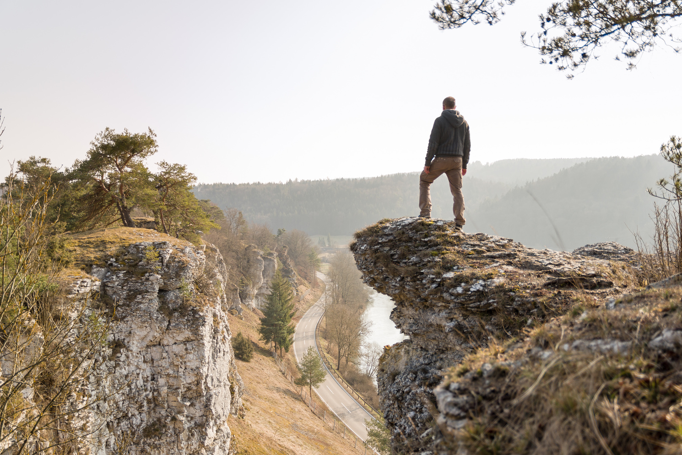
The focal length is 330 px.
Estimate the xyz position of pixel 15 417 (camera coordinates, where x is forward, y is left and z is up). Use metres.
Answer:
(6.11, 5.98, -3.50)

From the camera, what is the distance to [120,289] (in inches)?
427

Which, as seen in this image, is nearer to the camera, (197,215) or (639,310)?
(639,310)

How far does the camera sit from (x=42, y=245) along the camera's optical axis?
5.37 metres

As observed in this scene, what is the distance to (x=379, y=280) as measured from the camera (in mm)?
7356

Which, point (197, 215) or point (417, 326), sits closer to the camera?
point (417, 326)

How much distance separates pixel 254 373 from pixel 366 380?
12.4m

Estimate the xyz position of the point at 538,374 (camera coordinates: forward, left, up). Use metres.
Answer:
(1.96, -1.20, -0.89)

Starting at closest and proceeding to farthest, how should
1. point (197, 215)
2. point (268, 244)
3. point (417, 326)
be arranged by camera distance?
point (417, 326) < point (197, 215) < point (268, 244)

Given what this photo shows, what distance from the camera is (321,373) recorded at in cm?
2807

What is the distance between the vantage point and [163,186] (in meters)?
16.9

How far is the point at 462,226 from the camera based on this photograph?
724cm

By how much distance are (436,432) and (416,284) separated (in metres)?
3.90

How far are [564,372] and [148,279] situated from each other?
12288 millimetres

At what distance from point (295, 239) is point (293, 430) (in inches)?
1866

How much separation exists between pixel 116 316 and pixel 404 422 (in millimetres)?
9683

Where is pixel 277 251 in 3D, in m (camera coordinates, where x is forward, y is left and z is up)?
(58.82, 11.36, -4.31)

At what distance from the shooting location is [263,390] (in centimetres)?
2590

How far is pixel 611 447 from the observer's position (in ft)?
4.92

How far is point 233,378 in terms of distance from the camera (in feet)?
55.3

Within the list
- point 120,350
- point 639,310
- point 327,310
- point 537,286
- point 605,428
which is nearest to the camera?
point 605,428

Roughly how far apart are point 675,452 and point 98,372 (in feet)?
41.2

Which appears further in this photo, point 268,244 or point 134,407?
point 268,244
